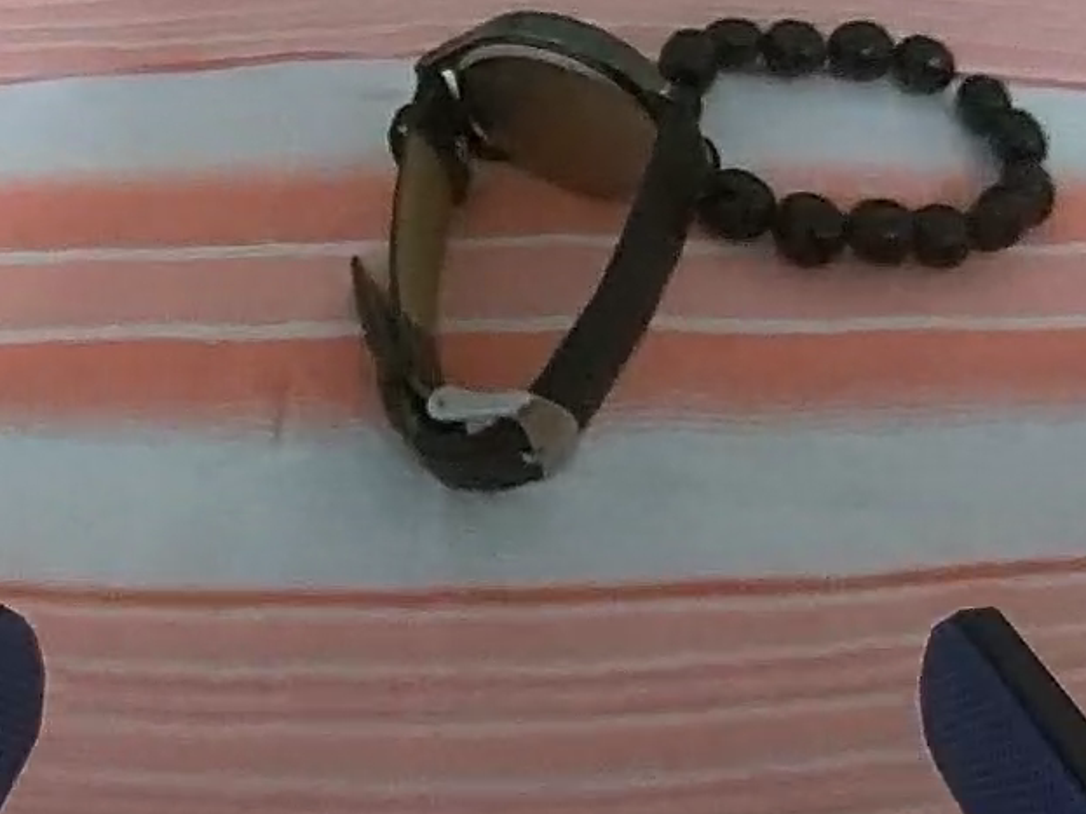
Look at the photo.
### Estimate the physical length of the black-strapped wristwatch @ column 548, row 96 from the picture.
About 6.8 cm, I think.

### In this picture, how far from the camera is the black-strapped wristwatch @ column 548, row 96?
16.5 cm.

